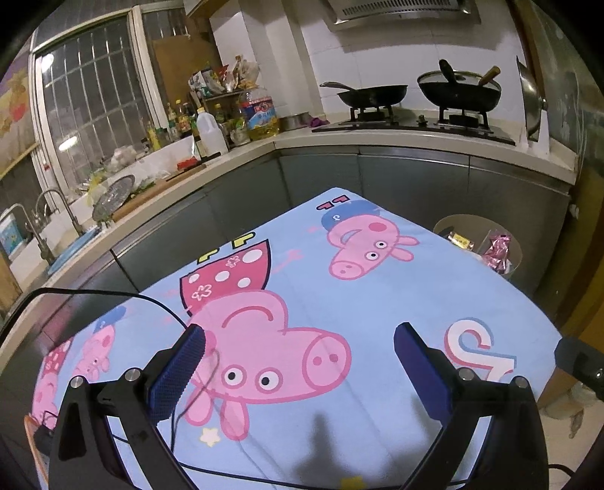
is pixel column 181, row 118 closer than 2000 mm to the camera Yes.
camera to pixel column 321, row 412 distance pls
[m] Around 0.205 m.
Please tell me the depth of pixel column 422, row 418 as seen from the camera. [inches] Around 6.7 in.
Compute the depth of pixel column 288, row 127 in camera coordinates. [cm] Around 113.0 cm.
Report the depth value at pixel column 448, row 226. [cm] Around 46.0 cm.
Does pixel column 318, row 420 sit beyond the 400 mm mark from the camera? No.
